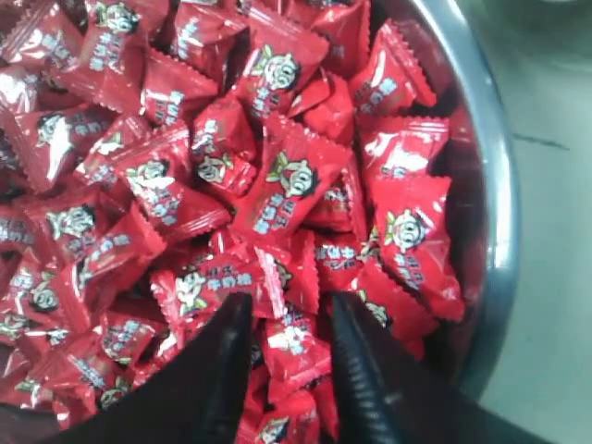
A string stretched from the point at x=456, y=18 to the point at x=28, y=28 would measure 14.6 centimetres.
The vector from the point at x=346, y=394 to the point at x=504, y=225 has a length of 6.1 centimetres.
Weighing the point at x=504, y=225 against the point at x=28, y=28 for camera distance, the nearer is the point at x=504, y=225.
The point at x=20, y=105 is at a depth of 17.3 centimetres.
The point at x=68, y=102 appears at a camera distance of 18.2 centimetres.
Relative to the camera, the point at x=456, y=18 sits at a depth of 12.1 centimetres.
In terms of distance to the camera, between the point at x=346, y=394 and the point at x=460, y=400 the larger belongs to the point at x=346, y=394.
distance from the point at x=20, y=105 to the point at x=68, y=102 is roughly 1.7 centimetres
